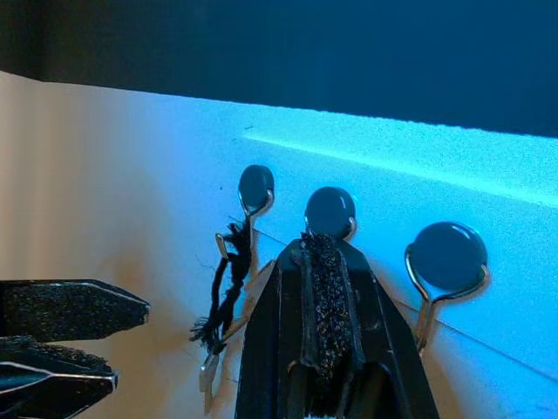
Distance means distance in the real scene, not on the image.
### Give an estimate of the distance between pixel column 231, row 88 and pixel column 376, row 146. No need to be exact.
8cm.

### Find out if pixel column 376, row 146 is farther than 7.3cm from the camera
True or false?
True.

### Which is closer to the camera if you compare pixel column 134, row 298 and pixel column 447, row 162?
Pixel column 447, row 162.

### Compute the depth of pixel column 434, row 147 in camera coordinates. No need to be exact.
10cm.

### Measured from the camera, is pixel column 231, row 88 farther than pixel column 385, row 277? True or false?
True.

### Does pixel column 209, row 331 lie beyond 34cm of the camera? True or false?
False.

